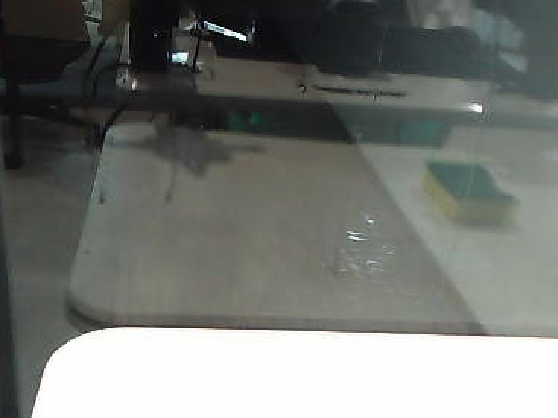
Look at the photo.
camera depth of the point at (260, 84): 41.7 centimetres.
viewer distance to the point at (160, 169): 43.3 centimetres.
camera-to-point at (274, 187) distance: 44.8 centimetres.
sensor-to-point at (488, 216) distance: 48.1 centimetres.
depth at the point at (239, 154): 43.5 centimetres.
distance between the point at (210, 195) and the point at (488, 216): 19.3 centimetres.
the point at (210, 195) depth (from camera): 44.5 centimetres.
